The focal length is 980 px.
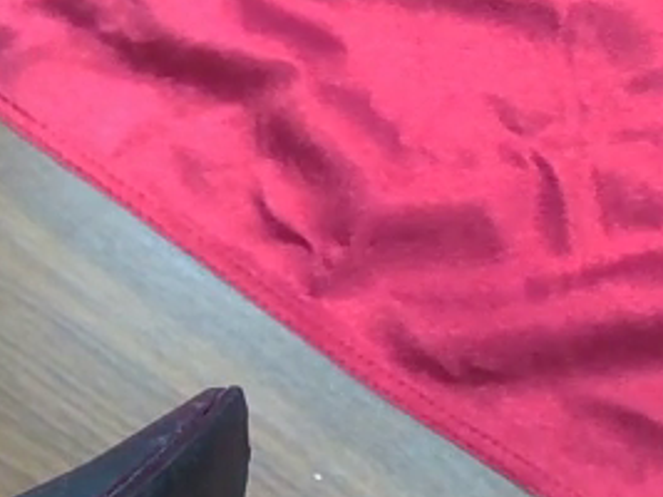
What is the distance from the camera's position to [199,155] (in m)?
0.30

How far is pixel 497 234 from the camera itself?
0.27 metres

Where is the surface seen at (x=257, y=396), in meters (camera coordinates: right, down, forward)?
(-0.022, 0.045, 0.298)

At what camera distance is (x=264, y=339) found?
296 mm

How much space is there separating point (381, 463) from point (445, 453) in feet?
0.07

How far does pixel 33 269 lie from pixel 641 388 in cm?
18.9

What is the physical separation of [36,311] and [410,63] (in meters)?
0.14

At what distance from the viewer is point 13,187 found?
0.32 m

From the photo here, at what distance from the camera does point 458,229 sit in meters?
0.28

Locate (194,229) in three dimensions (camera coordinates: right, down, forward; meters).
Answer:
(-0.040, -0.005, 0.301)

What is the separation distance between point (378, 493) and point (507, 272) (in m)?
0.08

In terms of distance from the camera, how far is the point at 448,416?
0.28m

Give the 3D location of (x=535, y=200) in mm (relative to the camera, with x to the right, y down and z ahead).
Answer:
(57, -13, 268)

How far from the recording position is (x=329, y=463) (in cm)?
29.2

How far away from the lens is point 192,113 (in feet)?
0.98

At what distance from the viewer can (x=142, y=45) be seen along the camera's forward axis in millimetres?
303

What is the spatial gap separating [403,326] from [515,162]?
0.06 metres
